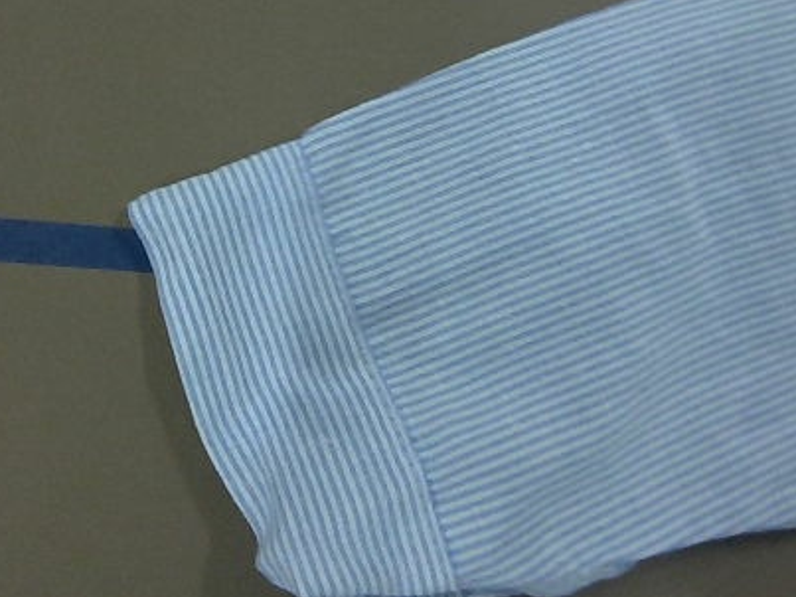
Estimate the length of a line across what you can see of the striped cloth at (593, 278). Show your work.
Real size: about 11.4 cm
Opposite edges: (520, 42), (677, 546)
Apparent size = sqrt((677 - 520)^2 + (546 - 42)^2) = 528 px
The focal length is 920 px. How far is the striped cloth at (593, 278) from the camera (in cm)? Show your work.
Depth = focal length * real size / apparent size = 920 * 11.4 / 528 = 19.9 cm
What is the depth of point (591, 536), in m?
0.190
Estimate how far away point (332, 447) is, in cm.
18.2
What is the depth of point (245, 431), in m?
0.181
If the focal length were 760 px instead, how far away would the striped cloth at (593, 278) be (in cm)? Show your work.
Depth = focal length * real size / apparent size = 760 * 11.4 / 528 = 16.4 cm
